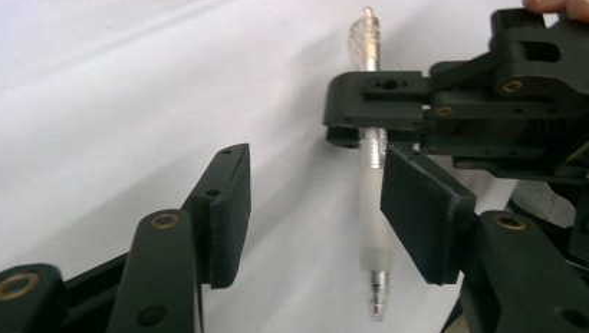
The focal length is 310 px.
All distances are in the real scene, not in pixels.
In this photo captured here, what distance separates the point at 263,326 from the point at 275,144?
0.085 metres

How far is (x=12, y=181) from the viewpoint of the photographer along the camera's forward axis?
0.114m

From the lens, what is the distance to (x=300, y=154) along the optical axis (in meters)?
0.166

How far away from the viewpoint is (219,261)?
7.7 centimetres

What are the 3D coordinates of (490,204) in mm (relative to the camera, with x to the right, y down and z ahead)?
(135, 26, 212)

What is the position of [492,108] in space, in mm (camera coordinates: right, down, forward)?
(74, -22, 115)

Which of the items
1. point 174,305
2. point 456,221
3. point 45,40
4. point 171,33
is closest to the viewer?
point 174,305

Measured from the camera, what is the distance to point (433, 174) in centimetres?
8.3

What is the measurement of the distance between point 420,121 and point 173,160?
0.107 metres

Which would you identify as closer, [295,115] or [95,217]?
[95,217]

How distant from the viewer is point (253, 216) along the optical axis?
0.146 meters

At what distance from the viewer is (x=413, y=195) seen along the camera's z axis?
0.292 ft

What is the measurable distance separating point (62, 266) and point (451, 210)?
0.130 meters

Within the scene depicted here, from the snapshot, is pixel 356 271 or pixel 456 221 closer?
pixel 456 221

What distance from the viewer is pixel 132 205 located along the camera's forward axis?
0.127m

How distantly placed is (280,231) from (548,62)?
0.122 meters

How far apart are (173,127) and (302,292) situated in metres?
0.097

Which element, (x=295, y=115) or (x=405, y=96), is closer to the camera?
(x=405, y=96)

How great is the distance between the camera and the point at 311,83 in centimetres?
18.4

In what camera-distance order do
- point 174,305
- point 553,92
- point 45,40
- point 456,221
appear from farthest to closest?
point 45,40 > point 553,92 > point 456,221 > point 174,305

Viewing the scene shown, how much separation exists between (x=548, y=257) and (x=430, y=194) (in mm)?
27

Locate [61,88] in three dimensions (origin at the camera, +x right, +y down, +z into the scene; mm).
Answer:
(-98, -33, 130)

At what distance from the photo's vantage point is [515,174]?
147mm
